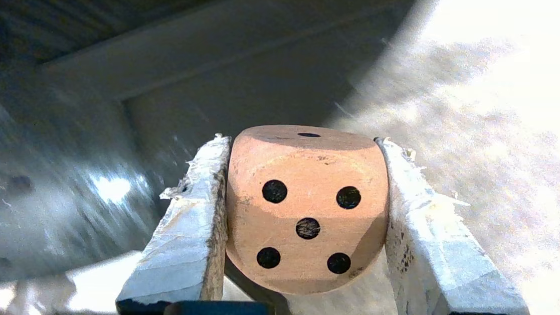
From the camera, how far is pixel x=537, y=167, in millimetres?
647 millimetres
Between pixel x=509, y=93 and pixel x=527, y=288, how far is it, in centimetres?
39 centimetres
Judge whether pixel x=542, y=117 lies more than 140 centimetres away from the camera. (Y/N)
N
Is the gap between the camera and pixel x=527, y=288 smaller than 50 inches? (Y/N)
Y
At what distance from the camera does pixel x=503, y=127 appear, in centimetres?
65 centimetres
